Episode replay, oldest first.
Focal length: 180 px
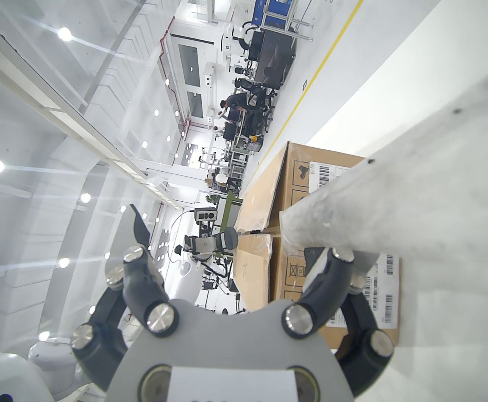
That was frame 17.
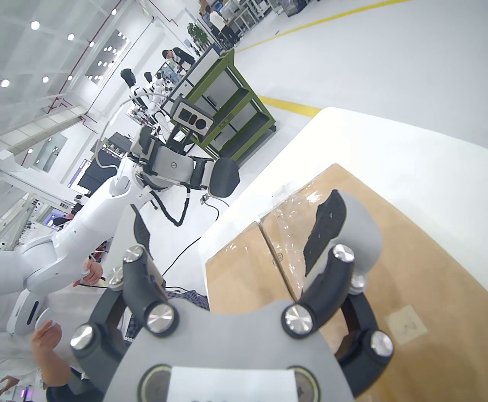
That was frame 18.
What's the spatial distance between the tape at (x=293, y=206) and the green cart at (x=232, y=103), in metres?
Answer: 1.47
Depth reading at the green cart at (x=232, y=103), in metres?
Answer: 1.48
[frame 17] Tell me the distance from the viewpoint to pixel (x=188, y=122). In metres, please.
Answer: 6.62
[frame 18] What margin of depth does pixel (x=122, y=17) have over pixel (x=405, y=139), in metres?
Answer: 4.02
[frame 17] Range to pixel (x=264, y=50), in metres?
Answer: 3.32
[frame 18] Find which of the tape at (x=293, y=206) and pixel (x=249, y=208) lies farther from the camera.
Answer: pixel (x=249, y=208)
